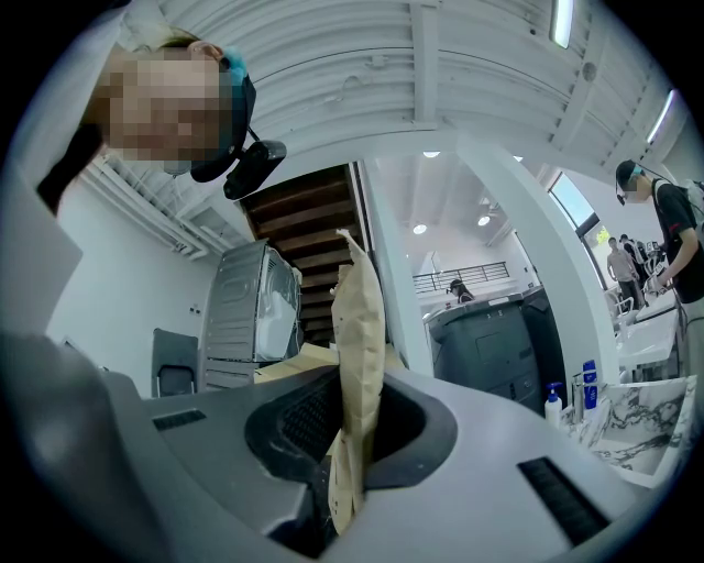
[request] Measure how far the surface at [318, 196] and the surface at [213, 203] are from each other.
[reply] 1.161 m
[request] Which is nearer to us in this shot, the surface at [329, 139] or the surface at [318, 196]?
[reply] The surface at [329, 139]
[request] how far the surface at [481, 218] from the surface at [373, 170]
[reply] 5.149 m
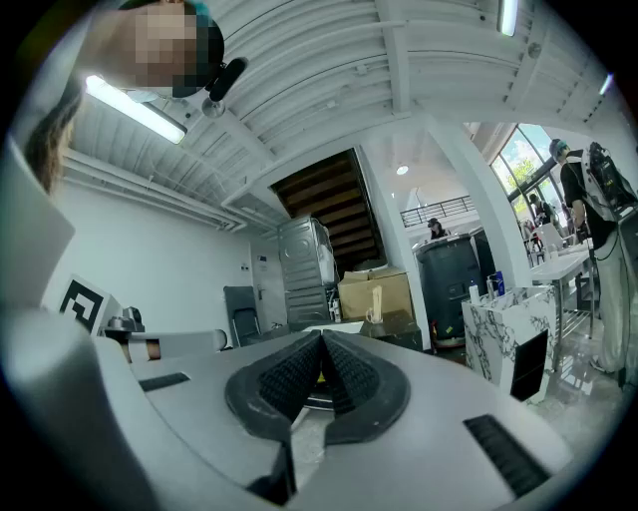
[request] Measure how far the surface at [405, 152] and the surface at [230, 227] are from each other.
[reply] 5.567 m
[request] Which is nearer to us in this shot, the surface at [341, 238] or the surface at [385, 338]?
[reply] The surface at [385, 338]
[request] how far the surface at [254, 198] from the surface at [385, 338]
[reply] 2.724 m
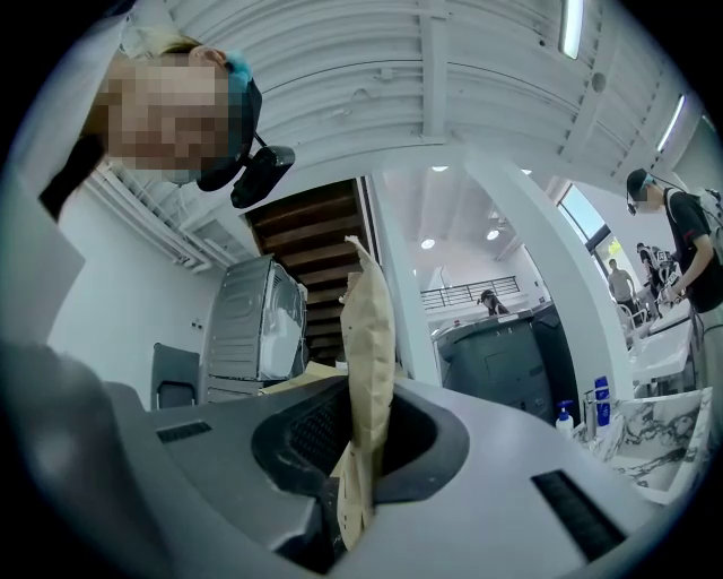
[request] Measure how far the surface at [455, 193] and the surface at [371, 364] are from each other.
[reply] 4.865 m
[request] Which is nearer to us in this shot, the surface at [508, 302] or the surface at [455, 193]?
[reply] The surface at [455, 193]
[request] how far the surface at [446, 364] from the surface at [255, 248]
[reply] 2.237 m
